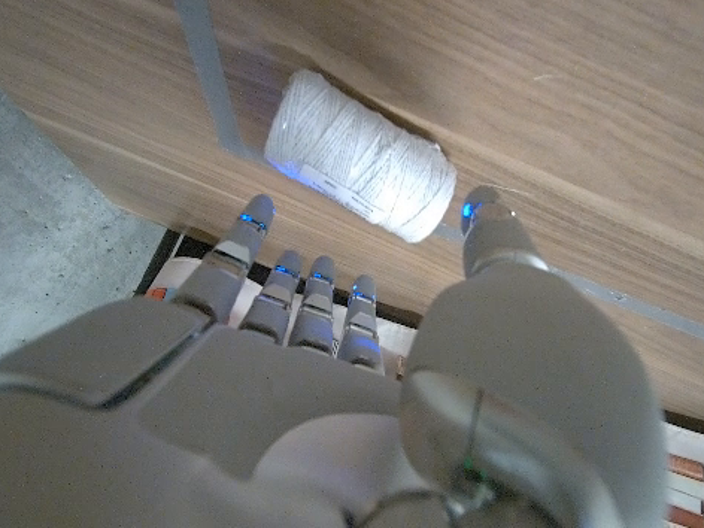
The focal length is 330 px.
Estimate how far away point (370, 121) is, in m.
0.17
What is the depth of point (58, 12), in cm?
20.1
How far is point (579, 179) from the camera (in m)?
0.19
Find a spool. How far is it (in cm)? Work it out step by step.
Location: (378, 169)
Edge pixels: (277, 110), (447, 206)
Size in pixels = sqrt((447 - 277)^2 + (206 - 110)^2) = 195 px
Physical size: about 9.8 cm
Depth = focal length * physical size / size in pixels = 330 * 9.8 / 195 = 16.6 cm
